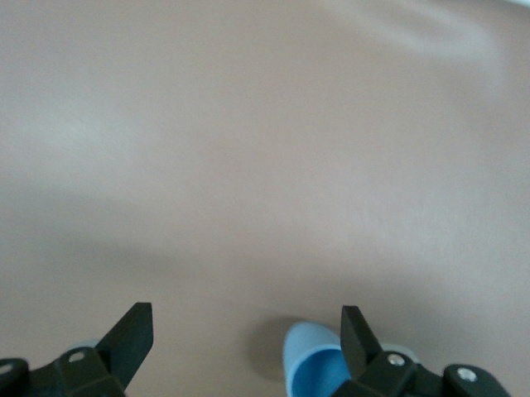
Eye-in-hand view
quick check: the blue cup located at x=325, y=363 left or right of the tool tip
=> right
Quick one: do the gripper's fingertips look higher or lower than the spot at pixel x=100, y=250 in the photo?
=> lower
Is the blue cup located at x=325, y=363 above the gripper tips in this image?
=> no
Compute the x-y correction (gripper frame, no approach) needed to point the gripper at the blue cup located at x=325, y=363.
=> right by 7.1 centimeters and down by 12.5 centimeters
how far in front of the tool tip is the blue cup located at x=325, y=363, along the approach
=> 16.5 centimeters
